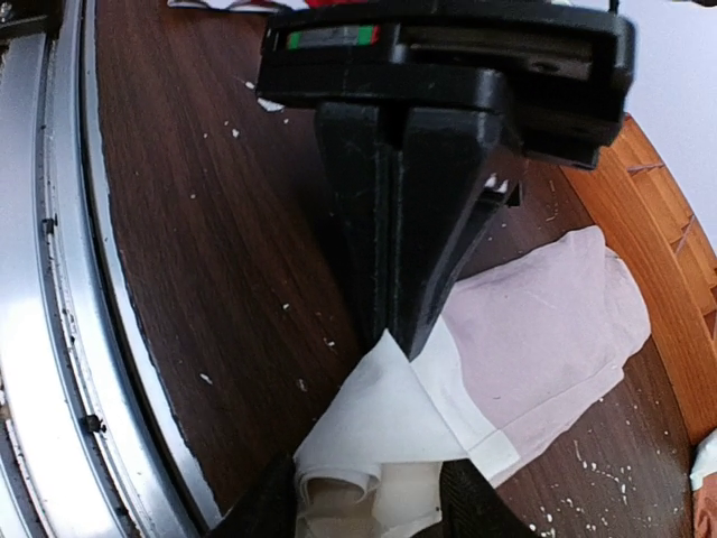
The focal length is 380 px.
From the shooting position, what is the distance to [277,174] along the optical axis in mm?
157

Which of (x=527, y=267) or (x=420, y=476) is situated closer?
(x=420, y=476)

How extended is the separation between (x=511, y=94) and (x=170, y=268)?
0.116m

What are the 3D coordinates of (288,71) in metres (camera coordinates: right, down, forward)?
(-0.020, -0.053, 0.093)

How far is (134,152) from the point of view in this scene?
0.130m

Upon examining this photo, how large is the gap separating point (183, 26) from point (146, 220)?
0.137 metres

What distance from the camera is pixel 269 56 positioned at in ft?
0.311

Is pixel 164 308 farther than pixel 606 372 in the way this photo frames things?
No

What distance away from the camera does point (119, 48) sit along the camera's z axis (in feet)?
0.486

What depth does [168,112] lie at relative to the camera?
0.145 metres

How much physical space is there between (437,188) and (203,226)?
9.0cm

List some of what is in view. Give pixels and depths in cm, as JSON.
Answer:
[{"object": "white waistband", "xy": [370, 426], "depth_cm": 9.5}]

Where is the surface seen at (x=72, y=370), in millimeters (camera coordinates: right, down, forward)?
(-89, 32, 90)

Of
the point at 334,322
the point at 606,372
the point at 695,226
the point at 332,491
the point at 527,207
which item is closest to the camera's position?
the point at 332,491

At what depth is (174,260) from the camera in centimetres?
12.1

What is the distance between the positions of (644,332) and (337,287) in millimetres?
231

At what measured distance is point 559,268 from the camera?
0.671ft

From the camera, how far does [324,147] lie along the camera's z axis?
9.4cm
